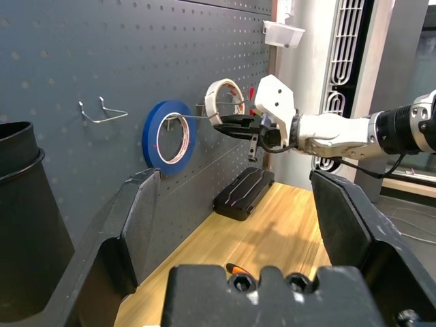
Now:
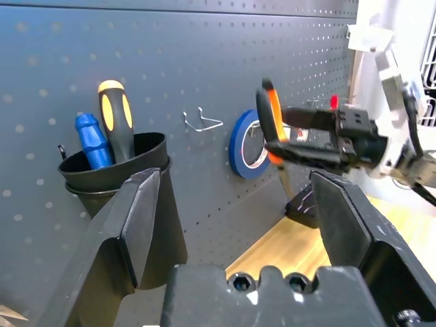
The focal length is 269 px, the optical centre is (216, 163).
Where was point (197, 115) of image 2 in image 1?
[98, 105]
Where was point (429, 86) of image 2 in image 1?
[336, 82]
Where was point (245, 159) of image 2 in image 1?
[162, 154]
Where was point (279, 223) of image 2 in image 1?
[207, 219]
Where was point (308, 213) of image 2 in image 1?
[235, 206]
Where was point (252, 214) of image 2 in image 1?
[176, 212]
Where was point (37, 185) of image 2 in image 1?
out of view
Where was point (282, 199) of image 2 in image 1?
[209, 194]
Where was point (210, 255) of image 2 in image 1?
hidden
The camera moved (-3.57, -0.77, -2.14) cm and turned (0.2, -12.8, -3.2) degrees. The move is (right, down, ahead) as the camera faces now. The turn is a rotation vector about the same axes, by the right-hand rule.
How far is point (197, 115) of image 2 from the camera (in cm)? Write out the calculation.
Match in image 1: (98, 105)
Lens distortion: small
With the camera's turn undone = (98, 105) rotated by (-0.2, 12.8, 3.2) degrees = (167, 105)
Parallax in x = 167 - 197 = -30 px
Pixels from centre = 167 - 216 = -49 px
Depth = (focal length · move right - pixels from centre · move ahead) / parallax = (269 · (-3.57) - (-49) · (-2.14)) / (-30) = (-960.33 - 104.86) / (-30) = -1065.19 / (-30) = 35.5 cm
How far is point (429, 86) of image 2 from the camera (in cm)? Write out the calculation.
Match in image 1: (336, 82)
Lens distortion: small
With the camera's turn undone = (336, 82) rotated by (-0.2, 12.8, 3.2) degrees = (423, 81)
Parallax in x = 423 - 429 = -6 px, too small to triangulate
Depth ≈ 78.3 cm
